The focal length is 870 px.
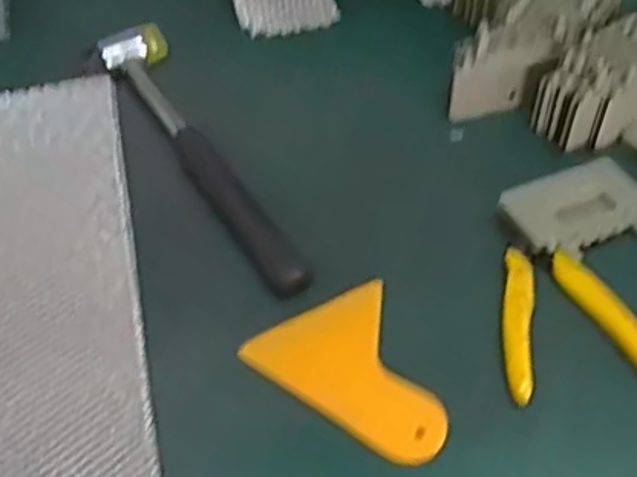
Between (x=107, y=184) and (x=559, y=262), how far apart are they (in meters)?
0.278

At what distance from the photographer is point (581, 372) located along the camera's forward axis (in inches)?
17.71

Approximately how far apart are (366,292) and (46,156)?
0.750ft

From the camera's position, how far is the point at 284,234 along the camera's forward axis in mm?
507

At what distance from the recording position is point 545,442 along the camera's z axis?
0.433 meters

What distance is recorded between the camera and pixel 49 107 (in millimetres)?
580

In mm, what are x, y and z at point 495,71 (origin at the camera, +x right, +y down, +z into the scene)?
(113, -107, 550)

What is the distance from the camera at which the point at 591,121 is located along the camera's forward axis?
538mm

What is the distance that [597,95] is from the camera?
522 mm

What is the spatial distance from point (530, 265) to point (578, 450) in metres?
0.107

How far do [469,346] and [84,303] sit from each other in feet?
0.700

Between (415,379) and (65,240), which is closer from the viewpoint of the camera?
(415,379)

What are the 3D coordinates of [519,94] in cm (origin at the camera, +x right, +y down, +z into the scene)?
(13.3, -9.5, 56.9)

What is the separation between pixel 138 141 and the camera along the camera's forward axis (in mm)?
555

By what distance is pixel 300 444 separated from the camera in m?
0.423

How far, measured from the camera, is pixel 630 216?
51.1 cm

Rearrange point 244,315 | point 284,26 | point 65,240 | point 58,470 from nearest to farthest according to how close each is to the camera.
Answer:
1. point 58,470
2. point 244,315
3. point 65,240
4. point 284,26

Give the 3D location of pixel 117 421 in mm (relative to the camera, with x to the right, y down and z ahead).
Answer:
(-100, 91, 430)

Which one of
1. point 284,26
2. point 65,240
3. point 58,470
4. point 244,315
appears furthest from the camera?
point 284,26

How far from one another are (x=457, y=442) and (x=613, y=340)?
0.103 meters

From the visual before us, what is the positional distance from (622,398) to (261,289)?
0.653ft

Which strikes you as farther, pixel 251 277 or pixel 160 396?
pixel 251 277
